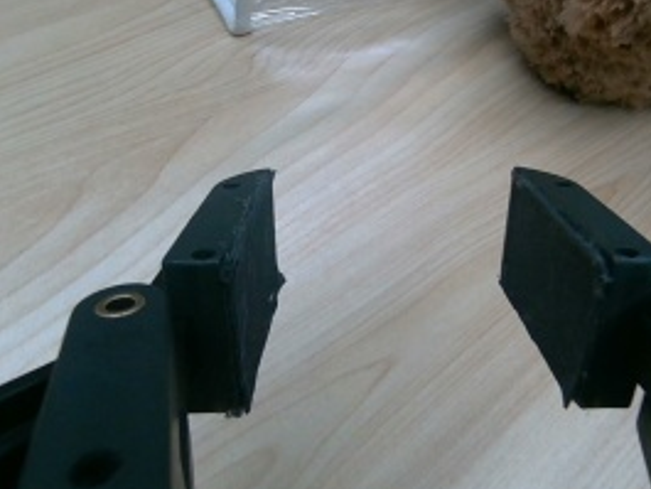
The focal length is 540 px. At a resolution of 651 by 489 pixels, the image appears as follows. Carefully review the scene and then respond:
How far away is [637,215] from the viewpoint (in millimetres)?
231

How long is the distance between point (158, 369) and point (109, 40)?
0.25 meters

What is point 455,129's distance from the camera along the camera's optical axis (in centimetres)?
25.1

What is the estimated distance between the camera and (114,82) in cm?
24.9

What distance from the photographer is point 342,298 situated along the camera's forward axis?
0.647 feet

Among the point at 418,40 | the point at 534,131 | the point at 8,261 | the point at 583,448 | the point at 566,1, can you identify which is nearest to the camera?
the point at 583,448

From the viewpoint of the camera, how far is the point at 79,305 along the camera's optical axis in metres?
0.08

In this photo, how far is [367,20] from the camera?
0.960ft

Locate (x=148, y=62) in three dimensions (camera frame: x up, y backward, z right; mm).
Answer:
(87, -258, -84)

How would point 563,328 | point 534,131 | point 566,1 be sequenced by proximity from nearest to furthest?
point 563,328, point 566,1, point 534,131

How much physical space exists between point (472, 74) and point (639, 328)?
22.4cm

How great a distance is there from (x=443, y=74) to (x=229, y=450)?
0.21 meters

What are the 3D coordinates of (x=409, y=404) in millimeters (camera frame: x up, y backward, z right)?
(-53, -177, 28)

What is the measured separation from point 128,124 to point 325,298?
0.12 metres

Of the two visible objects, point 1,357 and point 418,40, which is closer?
point 1,357

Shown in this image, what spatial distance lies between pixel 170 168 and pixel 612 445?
0.20m

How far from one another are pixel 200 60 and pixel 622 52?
198 mm

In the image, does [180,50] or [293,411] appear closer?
[293,411]

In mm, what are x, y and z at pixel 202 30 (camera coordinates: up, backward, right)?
(110, -275, -62)

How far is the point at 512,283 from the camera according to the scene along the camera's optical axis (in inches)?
4.41

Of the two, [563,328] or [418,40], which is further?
[418,40]

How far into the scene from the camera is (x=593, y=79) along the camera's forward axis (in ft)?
0.82

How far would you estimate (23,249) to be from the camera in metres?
0.20
